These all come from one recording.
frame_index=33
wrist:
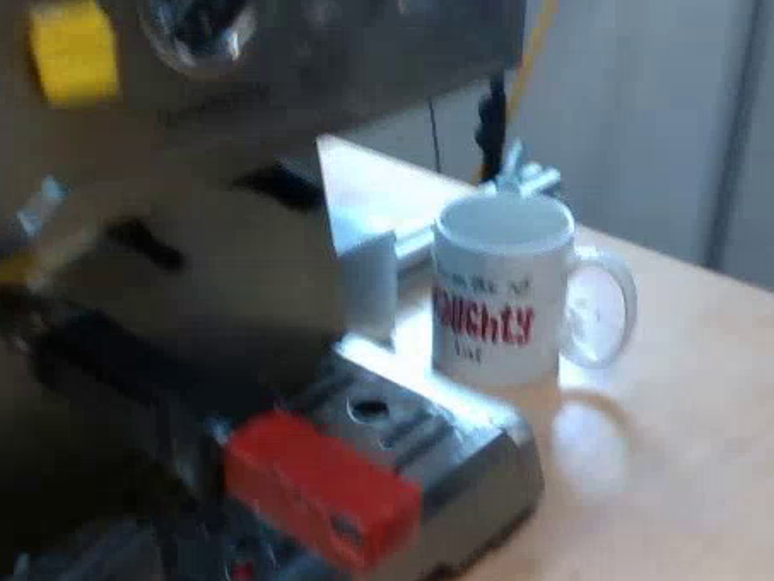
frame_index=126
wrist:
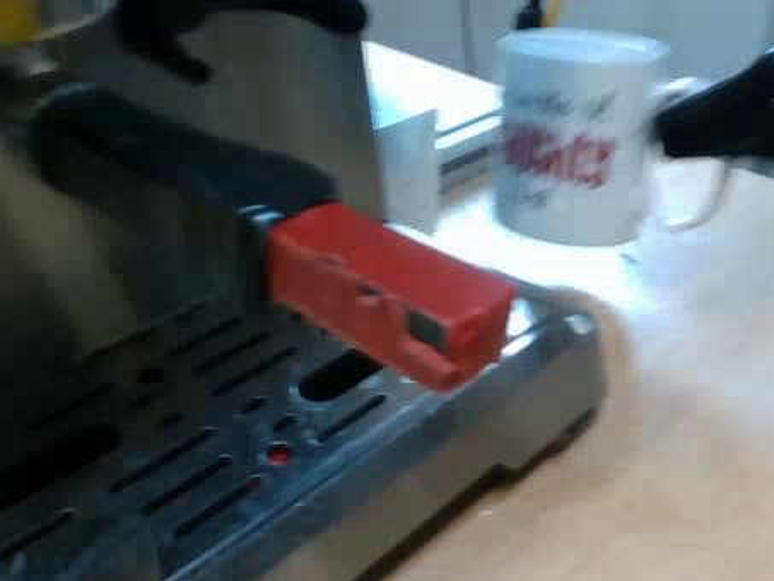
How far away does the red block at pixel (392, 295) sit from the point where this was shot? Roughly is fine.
About 0.18 m
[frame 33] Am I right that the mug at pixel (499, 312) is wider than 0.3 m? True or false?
False
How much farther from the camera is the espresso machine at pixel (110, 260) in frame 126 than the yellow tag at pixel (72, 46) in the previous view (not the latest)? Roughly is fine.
0.15 m
